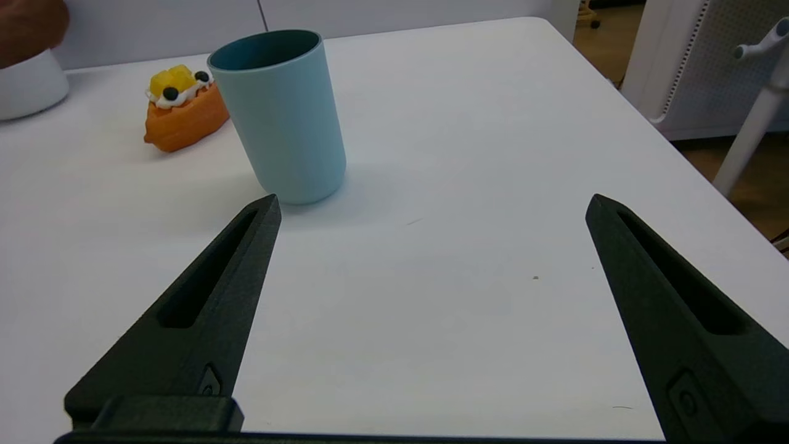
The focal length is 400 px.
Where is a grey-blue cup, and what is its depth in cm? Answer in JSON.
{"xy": [280, 114], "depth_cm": 28.9}
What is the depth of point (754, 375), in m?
0.072
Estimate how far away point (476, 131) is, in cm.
42.0
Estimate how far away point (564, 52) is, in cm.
54.9
